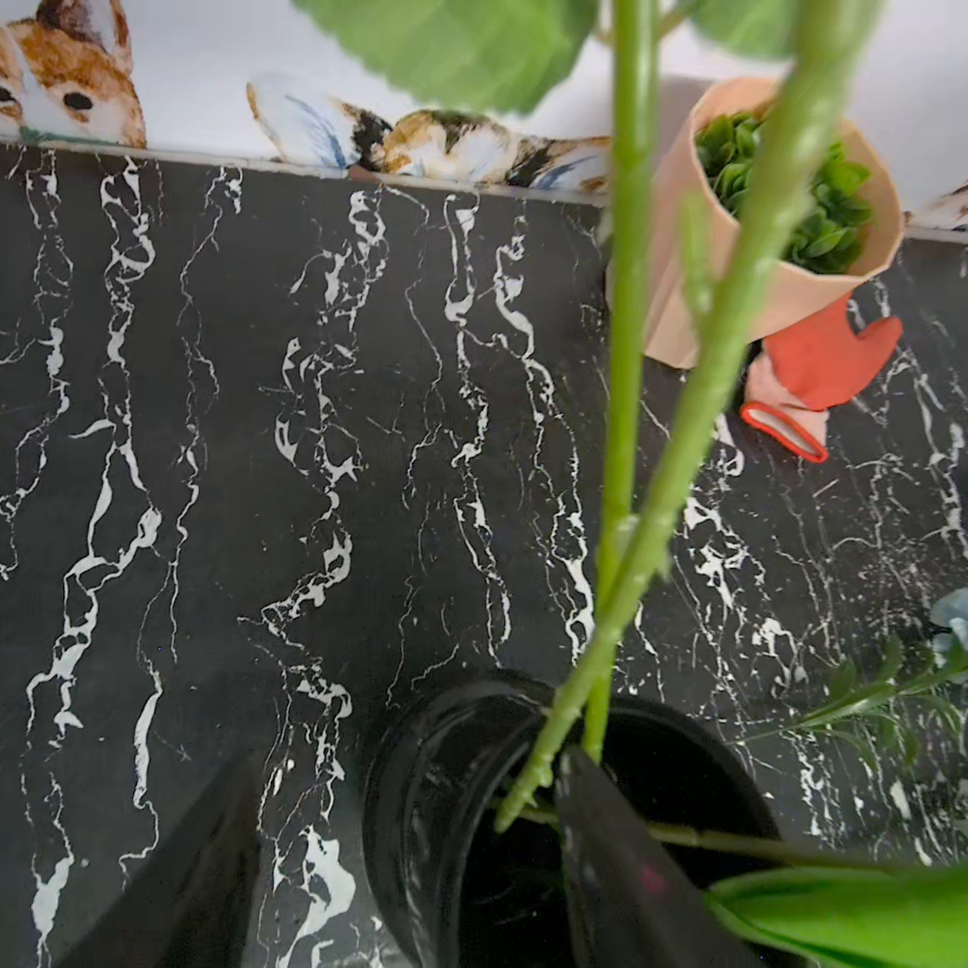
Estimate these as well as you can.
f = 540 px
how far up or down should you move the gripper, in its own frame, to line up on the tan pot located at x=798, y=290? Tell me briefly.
Shift 1.5 inches up to line up.
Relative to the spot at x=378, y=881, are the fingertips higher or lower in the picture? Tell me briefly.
The fingertips are higher in the picture.
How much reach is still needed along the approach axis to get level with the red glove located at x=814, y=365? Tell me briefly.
That'd be 12.7 inches.
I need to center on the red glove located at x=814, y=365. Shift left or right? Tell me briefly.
That's right.
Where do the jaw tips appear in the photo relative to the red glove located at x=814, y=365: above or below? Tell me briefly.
The jaw tips appear below the red glove located at x=814, y=365 in the photo.
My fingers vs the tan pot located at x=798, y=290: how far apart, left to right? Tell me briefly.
Close to 8.0 inches to the right.
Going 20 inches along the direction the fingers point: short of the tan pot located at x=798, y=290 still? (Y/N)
N
